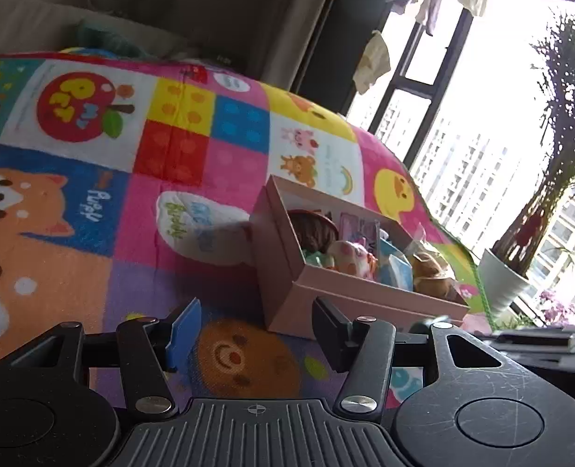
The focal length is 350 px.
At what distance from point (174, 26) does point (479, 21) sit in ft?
8.22

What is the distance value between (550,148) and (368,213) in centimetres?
168.0

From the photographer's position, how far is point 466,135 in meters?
2.38

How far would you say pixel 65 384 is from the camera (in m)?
0.06

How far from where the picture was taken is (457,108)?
243.5cm

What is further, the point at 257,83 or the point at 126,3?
the point at 126,3

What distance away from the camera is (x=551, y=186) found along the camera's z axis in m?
1.37

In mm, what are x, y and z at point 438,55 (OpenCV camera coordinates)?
(1357, -1520, 2551)

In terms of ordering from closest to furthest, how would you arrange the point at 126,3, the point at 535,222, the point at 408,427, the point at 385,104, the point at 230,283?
the point at 408,427
the point at 230,283
the point at 126,3
the point at 535,222
the point at 385,104

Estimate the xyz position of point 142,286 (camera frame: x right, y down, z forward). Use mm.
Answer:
(-111, 42, 251)

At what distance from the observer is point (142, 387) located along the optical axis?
6.5 centimetres

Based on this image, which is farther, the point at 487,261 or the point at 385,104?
the point at 385,104

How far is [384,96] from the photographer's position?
3145 millimetres

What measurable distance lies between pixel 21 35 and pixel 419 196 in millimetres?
1283

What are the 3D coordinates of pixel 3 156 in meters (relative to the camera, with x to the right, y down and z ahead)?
(-0.338, -0.091, 0.308)

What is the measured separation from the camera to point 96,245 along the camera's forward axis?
265 millimetres

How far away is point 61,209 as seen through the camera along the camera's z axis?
0.919 feet

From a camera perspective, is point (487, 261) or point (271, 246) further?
point (487, 261)

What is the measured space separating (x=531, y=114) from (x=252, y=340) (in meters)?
2.54

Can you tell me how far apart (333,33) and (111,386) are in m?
1.17

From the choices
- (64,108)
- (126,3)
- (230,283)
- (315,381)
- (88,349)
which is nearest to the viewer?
(88,349)

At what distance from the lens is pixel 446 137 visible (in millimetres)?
2526

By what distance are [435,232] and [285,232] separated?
1.671 feet
